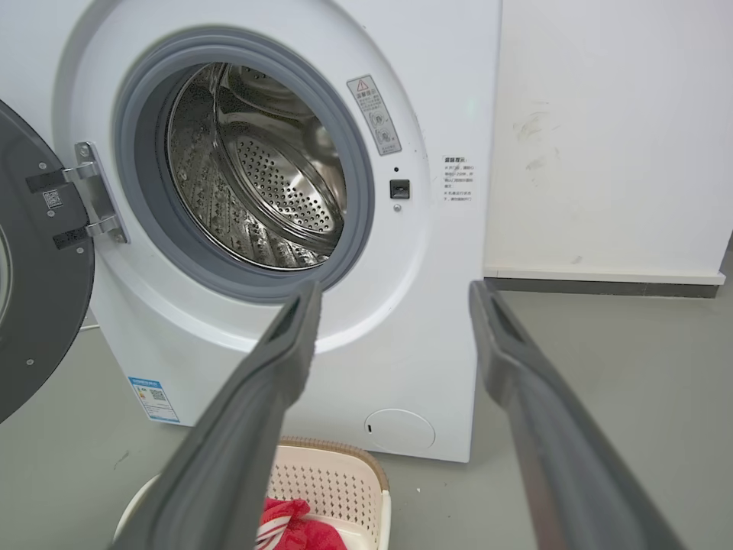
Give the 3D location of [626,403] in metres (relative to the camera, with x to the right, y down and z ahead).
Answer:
(0.510, 0.254, 0.706)

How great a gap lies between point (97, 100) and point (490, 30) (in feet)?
1.510

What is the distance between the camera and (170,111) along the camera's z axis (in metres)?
0.513

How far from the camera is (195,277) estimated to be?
57.0 cm

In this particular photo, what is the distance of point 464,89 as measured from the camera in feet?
1.125

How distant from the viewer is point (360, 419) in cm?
61.0

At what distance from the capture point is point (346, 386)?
577 mm

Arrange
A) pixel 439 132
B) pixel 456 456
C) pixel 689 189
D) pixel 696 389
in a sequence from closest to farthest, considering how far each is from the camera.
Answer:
pixel 439 132
pixel 456 456
pixel 696 389
pixel 689 189

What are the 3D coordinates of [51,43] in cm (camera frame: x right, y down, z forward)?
(-35.6, -26.1, 42.4)

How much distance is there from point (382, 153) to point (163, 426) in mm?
718

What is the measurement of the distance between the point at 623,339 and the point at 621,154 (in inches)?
17.21

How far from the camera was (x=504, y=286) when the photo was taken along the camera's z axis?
3.508 ft

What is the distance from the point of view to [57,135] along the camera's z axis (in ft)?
1.586

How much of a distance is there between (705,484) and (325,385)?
2.062 feet

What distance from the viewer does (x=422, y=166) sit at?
1.310 feet

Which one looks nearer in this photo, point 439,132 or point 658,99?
point 439,132

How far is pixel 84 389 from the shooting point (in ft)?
2.969

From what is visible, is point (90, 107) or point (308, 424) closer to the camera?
point (90, 107)

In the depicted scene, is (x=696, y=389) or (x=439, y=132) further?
(x=696, y=389)

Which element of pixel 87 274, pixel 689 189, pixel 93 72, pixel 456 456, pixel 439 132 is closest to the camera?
pixel 439 132

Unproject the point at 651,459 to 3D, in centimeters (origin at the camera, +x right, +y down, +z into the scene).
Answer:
(48.3, 31.4, 60.2)

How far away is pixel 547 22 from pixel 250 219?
756 mm

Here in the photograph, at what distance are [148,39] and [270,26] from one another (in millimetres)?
148
